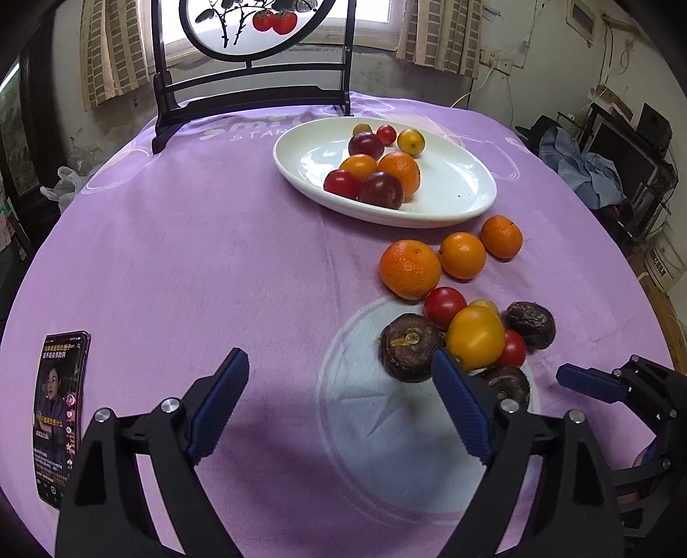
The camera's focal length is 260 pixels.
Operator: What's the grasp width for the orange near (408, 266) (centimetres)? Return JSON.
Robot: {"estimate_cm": 4.1}
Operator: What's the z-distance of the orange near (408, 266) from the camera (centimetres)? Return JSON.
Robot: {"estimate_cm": 16.7}
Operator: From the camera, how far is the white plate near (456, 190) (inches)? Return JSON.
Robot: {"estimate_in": 10.8}
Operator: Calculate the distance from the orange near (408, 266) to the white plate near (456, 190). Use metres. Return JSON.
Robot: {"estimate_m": 0.171}
